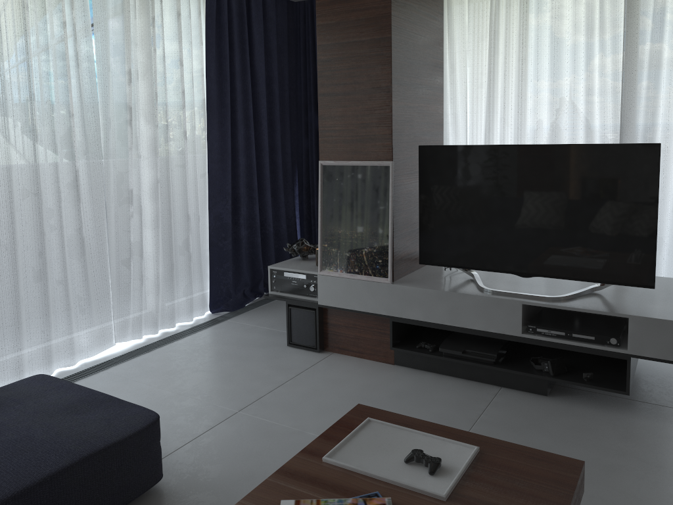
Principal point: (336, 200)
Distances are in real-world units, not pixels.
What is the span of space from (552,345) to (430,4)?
85.1 inches

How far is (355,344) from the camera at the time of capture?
11.7 ft

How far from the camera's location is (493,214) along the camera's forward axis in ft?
10.4

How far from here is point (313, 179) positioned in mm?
5304

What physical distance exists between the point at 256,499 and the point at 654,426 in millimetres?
1989

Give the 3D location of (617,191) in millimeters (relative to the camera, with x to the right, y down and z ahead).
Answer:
(1378, -47, 2848)

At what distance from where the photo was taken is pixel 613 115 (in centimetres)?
405

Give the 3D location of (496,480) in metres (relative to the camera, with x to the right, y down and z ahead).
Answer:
(0.47, 0.82, 1.70)

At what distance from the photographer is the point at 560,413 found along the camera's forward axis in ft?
9.19

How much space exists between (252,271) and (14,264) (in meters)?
2.06

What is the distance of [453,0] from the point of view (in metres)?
4.56

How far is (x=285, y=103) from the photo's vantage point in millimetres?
5171

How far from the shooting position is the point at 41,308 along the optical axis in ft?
10.8

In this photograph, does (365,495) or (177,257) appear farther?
(177,257)

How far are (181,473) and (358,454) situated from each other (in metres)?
0.93

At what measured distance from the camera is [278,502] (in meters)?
1.62

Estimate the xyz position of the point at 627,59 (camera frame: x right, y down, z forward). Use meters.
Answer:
(1.97, -0.96, 3.94)

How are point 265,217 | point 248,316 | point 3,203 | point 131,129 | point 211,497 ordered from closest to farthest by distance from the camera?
point 211,497, point 3,203, point 131,129, point 248,316, point 265,217

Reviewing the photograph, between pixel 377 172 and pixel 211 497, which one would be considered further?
pixel 377 172

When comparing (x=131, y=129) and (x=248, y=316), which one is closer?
(x=131, y=129)

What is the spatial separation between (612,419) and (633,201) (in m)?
1.04

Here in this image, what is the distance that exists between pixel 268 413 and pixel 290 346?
0.91 meters

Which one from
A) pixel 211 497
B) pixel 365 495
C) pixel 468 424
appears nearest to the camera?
pixel 365 495
